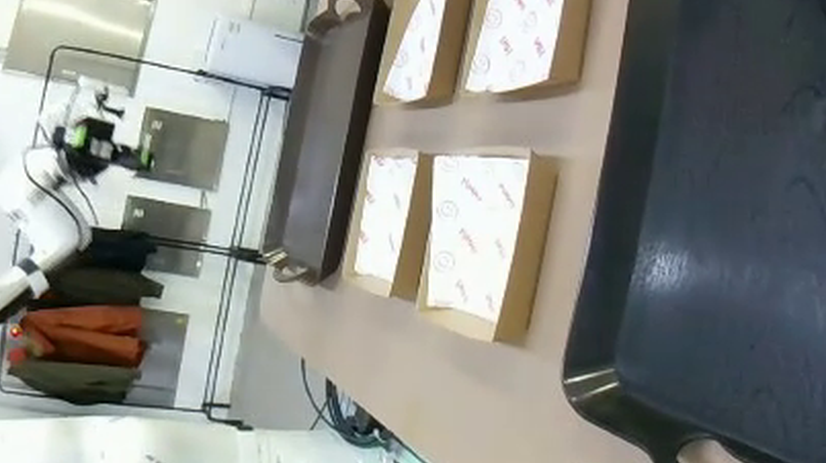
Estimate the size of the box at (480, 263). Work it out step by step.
Real size ≈ 15.4 cm
Edges: (468, 337), (499, 147)
Size in the image = √((499 − 468)² + (337 − 147)²) = 193 px
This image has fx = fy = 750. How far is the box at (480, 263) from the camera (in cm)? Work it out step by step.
Distance from the camera = focal length × real size ÷ size in the image = 750 × 15.4 ÷ 193 = 59.8 cm
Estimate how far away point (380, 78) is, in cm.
84.8
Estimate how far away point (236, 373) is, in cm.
435.4
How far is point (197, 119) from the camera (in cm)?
403.2
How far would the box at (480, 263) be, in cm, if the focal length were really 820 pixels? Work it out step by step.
Distance from the camera = focal length × real size ÷ size in the image = 820 × 15.4 ÷ 193 = 65.4 cm
